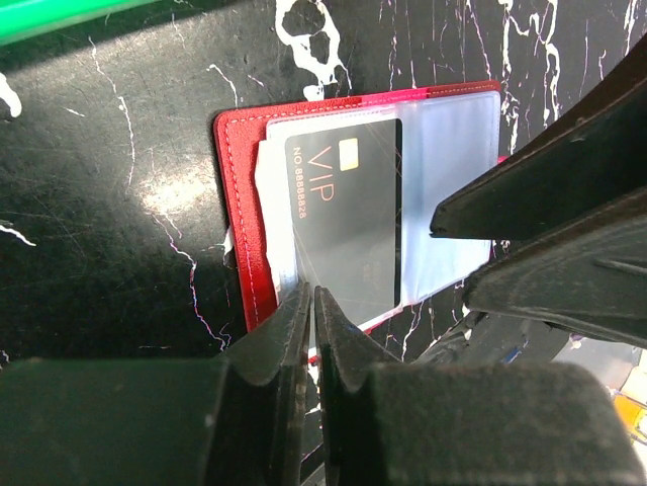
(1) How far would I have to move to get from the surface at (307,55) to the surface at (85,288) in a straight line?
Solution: about 0.102 m
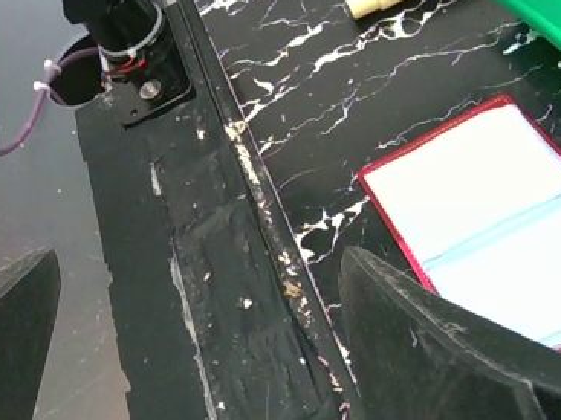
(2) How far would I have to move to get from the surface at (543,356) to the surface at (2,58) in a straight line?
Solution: about 0.649 m
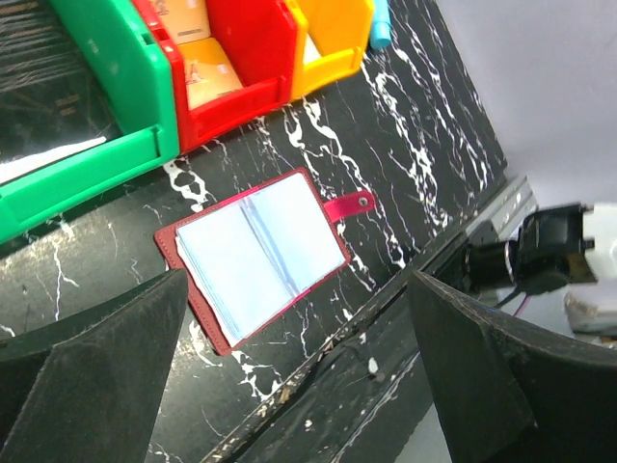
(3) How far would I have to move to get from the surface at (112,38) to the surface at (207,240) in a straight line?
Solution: about 0.143 m
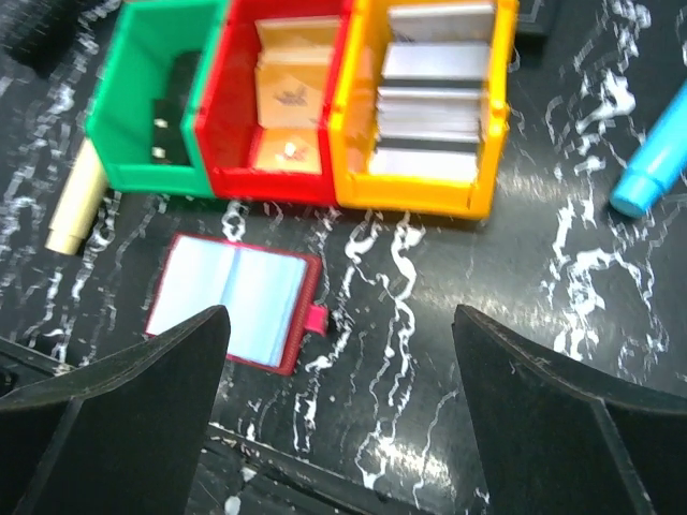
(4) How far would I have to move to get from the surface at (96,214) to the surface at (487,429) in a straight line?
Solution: about 0.477 m
